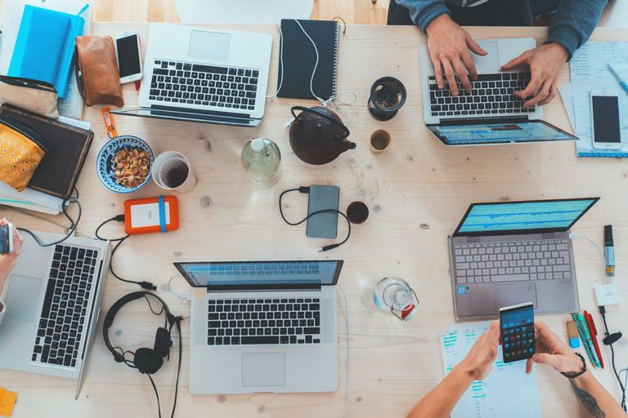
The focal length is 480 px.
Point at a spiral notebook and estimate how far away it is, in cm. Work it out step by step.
Location: (307, 59)
Edges: (302, 98), (313, 20)
Apparent size = sqrt((313 - 302)^2 + (98 - 20)^2) = 79 px
Actual size: about 20.3 cm
Depth = focal length * actual size / apparent size = 480 * 20.3 / 79 = 123.3 cm
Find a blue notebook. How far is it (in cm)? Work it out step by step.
Location: (46, 46)
Edges: (41, 80), (51, 10)
Apparent size = sqrt((51 - 41)^2 + (80 - 10)^2) = 71 px
Actual size: about 17.5 cm
Depth = focal length * actual size / apparent size = 480 * 17.5 / 71 = 118.3 cm
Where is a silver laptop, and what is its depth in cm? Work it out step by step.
Location: (262, 326)
Edges: (190, 331), (336, 324)
Apparent size = sqrt((336 - 190)^2 + (331 - 324)^2) = 146 px
Actual size: about 34.5 cm
Depth = focal length * actual size / apparent size = 480 * 34.5 / 146 = 113.4 cm
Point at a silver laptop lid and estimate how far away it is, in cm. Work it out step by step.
Location: (261, 274)
Edges: (182, 274), (339, 273)
Apparent size = sqrt((339 - 182)^2 + (274 - 273)^2) = 157 px
Actual size: about 35.5 cm
Depth = focal length * actual size / apparent size = 480 * 35.5 / 157 = 108.5 cm
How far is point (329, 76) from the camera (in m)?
1.244
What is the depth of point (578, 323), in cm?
116.3
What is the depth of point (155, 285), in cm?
117.6
